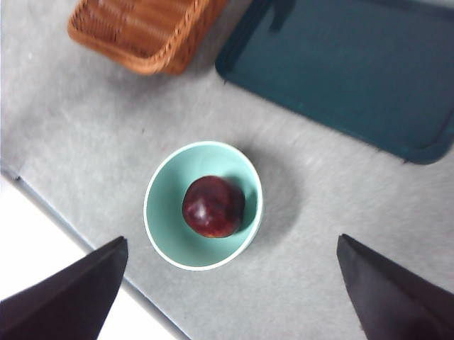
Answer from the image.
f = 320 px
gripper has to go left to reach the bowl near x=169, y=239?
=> Yes.
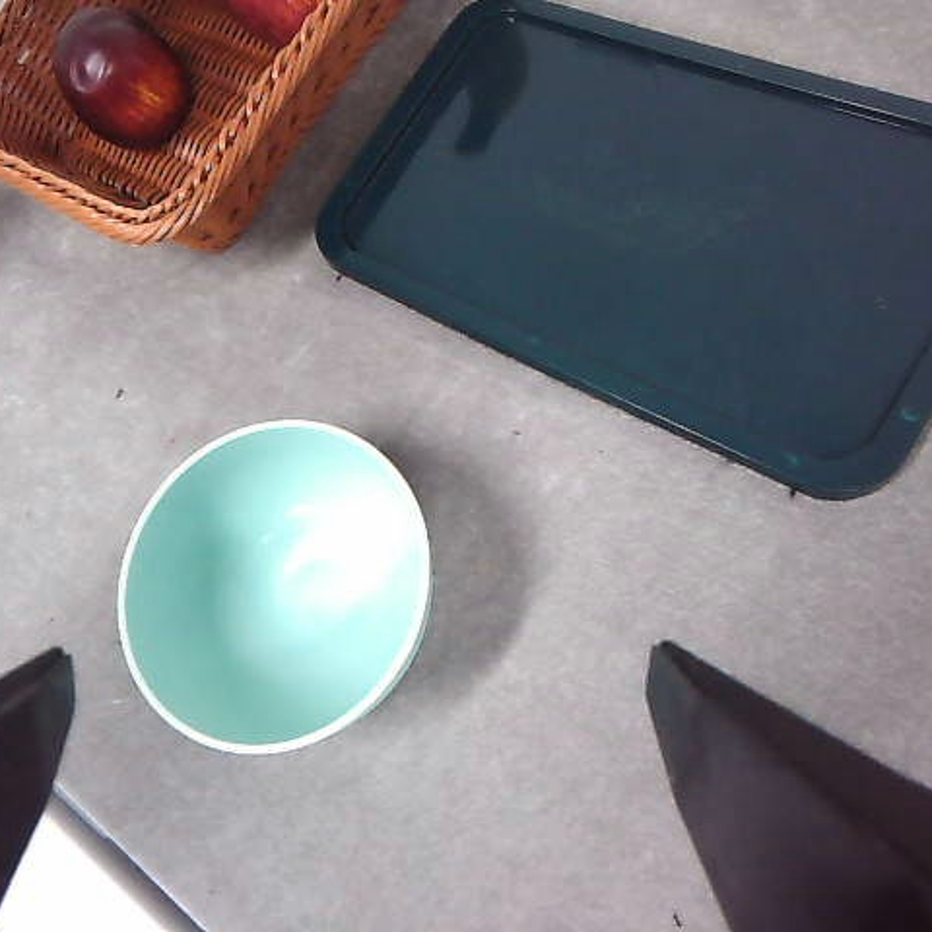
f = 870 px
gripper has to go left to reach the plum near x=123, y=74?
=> Yes.
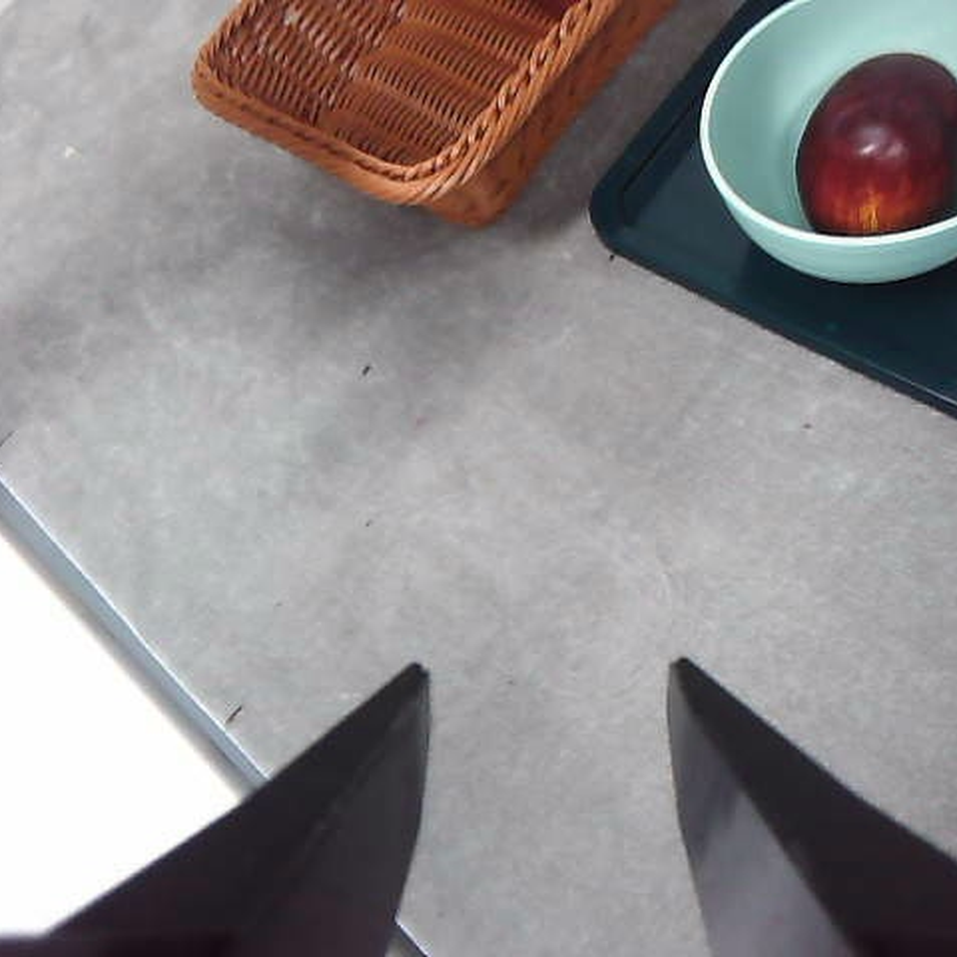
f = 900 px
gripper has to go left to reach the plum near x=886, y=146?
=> No.
